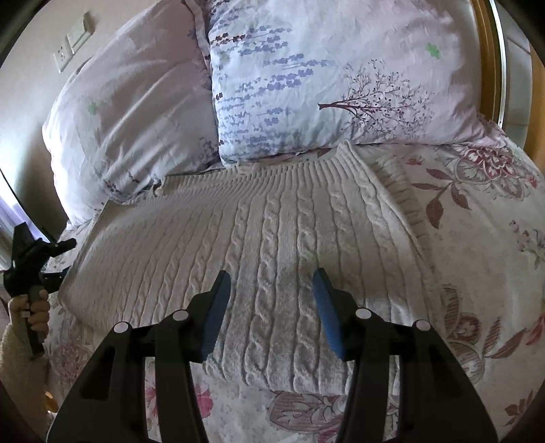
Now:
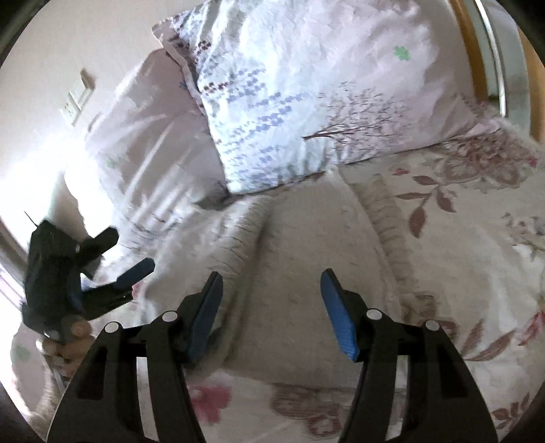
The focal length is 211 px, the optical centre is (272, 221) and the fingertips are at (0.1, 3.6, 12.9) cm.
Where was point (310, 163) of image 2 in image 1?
[320, 134]
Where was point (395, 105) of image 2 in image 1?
[421, 95]
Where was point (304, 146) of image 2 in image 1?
[319, 114]
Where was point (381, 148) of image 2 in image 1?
[398, 134]
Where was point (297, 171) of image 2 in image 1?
[302, 141]
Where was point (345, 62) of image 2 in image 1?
[379, 43]
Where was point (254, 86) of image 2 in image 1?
[275, 43]
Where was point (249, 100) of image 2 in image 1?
[266, 56]
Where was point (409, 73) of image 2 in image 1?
[438, 71]
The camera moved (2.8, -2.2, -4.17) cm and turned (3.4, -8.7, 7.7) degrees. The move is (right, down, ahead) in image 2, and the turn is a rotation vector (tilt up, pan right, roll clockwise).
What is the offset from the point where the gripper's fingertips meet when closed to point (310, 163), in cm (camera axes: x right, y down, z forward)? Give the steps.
Same point in image 1: (320, 134)
Lens distortion: small
Corrected for the turn = (320, 134) rotated by (-3.4, 8.7, -7.7) degrees = (342, 137)
Shift in x = 342 - 310 = 32 px
Pixels from centre = 342 - 272 = 70 px
Depth = (focal length · move right - pixels from centre · move ahead) / shift = (211 · 2.8 - 70 · (-4.17)) / 32 = (590.8 - (-291.9)) / 32 = 882.7 / 32 = 27.6 cm
Right of the camera ≈ 5.2 cm
Down from the camera ≈ -8.0 cm
From the fingertips = (right, down, depth) - fingertips = (5.2, -8.0, 27.6) - (0.1, 3.6, 12.9) = (5.1, -11.6, 14.7) cm
Is that point where the fingertips would close? no
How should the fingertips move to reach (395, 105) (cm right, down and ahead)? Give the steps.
Same point in image 1: (421, 95)
Lens distortion: too large to triangulate
Estimated depth ≈ 18.6 cm
Right of the camera ≈ 14.4 cm
Down from the camera ≈ -13.4 cm
From the fingertips = (right, down, depth) - fingertips = (14.4, -13.4, 18.6) - (0.1, 3.6, 12.9) = (14.3, -17.0, 5.7) cm
Is that point where the fingertips would close? no
